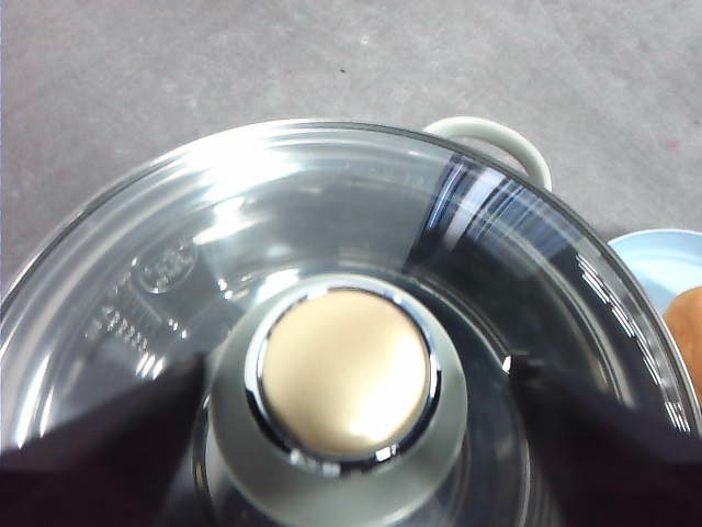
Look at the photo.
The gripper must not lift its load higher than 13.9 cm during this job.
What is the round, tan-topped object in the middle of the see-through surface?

It is the knob of a lid.

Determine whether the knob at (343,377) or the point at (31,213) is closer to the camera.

The knob at (343,377)

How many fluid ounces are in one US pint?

There are 16 fluid ounces in one US pint.

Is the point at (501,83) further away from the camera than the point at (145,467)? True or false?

True

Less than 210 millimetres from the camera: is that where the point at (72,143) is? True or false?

False

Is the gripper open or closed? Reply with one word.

Open

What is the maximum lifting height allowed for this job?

The maximum lifting height is 13.9 cm.

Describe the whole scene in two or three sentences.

A shiny, see-through lid with a round, tan-topped knob fills most of the view, and a pale loop handle sticks out behind its rim. It rests on a grey surface, with part of a light blue dish holding something orange-brown at the right edge. Two dark, blurry gripper fingers show in the lower corners.

